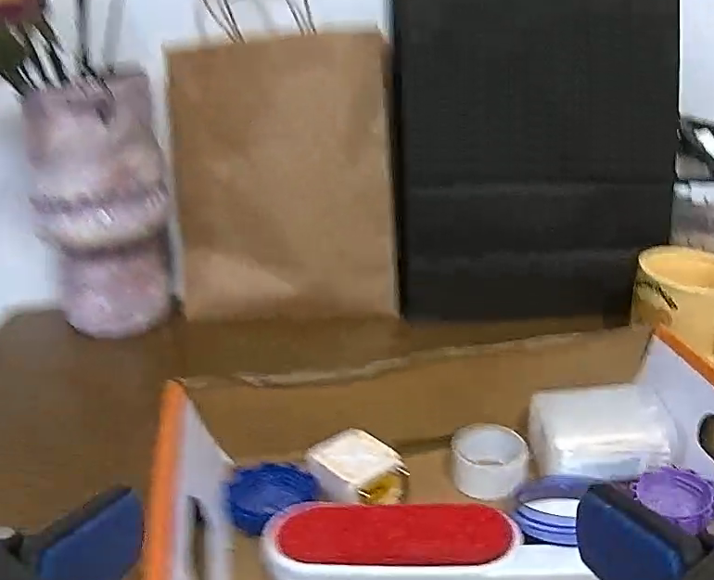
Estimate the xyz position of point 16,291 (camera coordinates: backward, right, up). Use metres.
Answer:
(-0.722, -0.387, 0.001)

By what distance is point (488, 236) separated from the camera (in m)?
0.600

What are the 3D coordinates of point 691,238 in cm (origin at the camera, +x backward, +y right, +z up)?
(-61.8, 32.4, 5.2)

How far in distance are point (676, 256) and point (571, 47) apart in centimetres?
19.9

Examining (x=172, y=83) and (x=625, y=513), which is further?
(x=172, y=83)

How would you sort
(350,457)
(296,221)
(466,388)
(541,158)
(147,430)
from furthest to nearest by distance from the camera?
(296,221) > (541,158) > (147,430) > (466,388) > (350,457)

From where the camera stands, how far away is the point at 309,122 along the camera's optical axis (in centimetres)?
60.5

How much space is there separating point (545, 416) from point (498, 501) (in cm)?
6.1

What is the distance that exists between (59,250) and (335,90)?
0.285 m

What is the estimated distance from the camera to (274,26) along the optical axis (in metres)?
0.624

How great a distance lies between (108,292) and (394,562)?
408mm

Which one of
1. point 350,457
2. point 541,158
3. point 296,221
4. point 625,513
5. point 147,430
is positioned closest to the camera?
point 625,513

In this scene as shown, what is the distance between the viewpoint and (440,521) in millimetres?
342

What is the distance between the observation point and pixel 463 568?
31.4 centimetres

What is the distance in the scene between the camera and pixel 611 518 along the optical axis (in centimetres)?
11.4

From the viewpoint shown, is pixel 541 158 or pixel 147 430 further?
pixel 541 158

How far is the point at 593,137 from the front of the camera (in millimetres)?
568

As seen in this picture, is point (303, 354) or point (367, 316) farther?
point (367, 316)

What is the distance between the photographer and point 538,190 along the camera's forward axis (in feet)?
1.922

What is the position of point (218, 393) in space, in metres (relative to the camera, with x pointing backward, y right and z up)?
(-0.411, -0.084, -0.062)

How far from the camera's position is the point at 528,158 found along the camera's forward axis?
0.576m

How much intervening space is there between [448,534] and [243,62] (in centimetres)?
44.7

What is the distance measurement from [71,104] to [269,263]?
0.232m
